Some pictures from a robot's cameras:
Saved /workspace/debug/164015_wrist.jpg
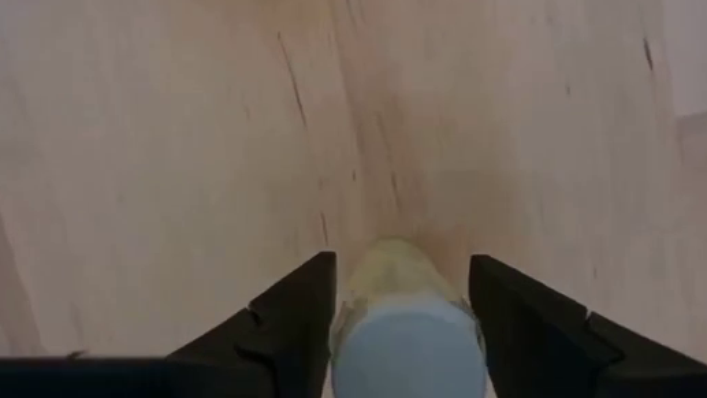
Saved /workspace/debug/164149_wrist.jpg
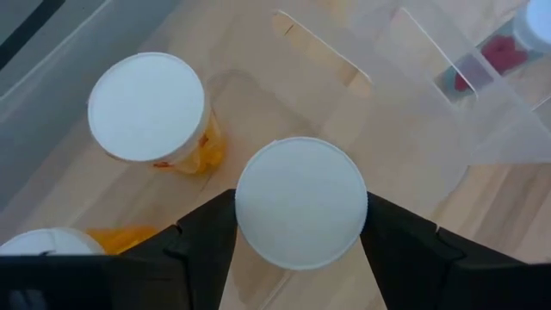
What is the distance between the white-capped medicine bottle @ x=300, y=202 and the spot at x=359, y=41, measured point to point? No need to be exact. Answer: 14 cm
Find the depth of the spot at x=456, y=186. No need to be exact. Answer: 17 cm
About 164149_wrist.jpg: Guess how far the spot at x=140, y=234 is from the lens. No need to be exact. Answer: 15 cm
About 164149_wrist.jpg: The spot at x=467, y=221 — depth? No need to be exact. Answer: 17 cm
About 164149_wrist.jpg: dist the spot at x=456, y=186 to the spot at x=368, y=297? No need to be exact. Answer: 9 cm
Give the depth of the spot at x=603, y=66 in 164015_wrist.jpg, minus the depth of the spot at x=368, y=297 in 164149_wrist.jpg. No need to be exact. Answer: -4 cm
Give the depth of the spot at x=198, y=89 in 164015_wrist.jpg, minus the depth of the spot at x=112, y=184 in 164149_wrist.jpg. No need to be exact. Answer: -4 cm
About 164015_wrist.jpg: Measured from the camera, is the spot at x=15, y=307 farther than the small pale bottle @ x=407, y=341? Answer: yes
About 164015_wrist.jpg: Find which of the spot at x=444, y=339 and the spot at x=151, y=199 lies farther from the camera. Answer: the spot at x=151, y=199
